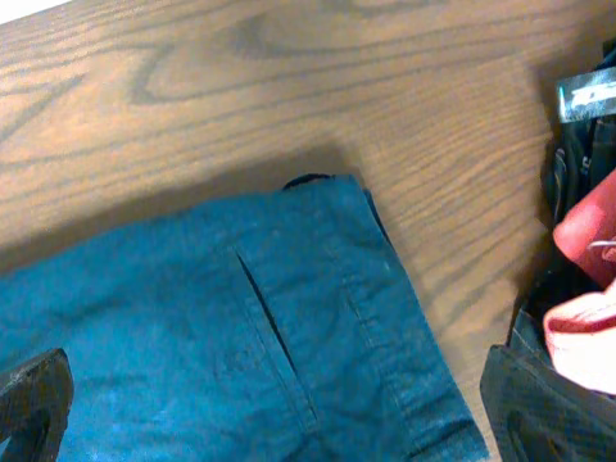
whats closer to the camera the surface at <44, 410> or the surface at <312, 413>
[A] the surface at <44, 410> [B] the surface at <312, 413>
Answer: A
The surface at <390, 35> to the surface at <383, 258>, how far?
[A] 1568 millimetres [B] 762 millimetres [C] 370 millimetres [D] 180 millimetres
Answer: D
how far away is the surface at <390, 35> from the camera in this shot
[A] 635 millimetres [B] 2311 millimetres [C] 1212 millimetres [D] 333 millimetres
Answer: D
